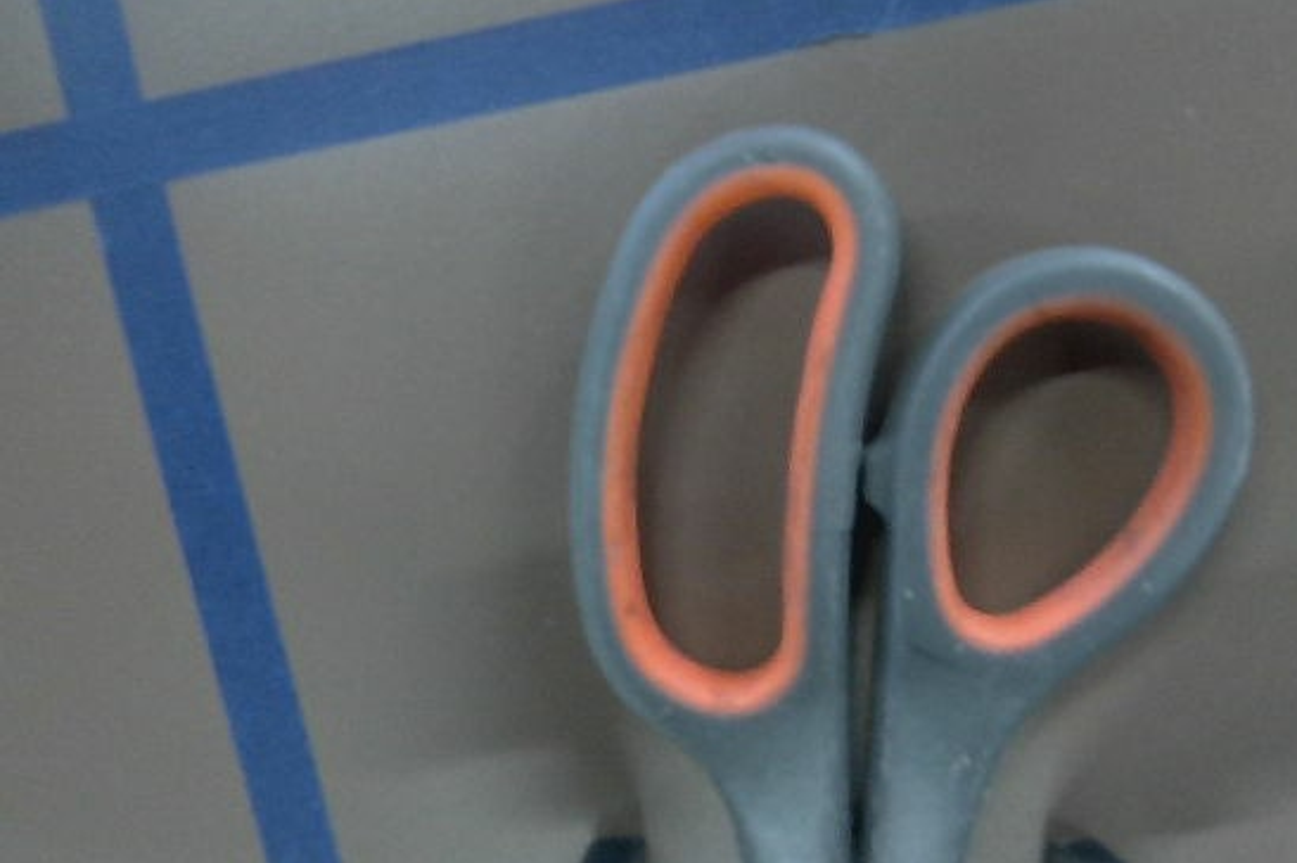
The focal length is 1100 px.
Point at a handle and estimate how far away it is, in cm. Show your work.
Pixel: (767, 726)
Edges: (573, 538), (847, 559)
Size in pixels = sqrt((847 - 573)**2 + (559 - 538)**2) = 275 px
Actual size ~ 3.4 cm
Depth = focal length * actual size / size in pixels = 1100 * 3.4 / 275 = 13.6 cm
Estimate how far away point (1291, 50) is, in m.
0.132
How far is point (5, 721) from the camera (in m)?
0.147
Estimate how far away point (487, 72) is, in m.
0.135
